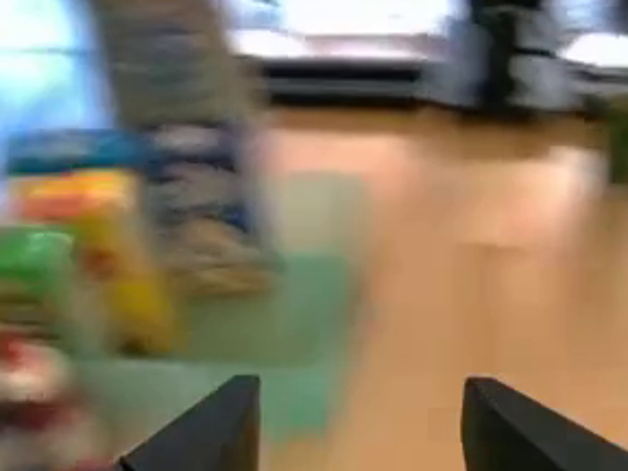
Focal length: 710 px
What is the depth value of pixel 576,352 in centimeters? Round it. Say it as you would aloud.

Forty-five centimetres.

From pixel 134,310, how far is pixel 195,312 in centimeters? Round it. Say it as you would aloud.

Six centimetres.

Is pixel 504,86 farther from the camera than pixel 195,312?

Yes.

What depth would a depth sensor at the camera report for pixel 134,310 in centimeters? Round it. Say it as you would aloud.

Forty-five centimetres.

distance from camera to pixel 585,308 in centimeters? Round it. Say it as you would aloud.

Forty-eight centimetres.

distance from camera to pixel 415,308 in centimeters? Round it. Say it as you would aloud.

Fifty centimetres.

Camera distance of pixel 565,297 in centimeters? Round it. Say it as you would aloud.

Forty-nine centimetres.

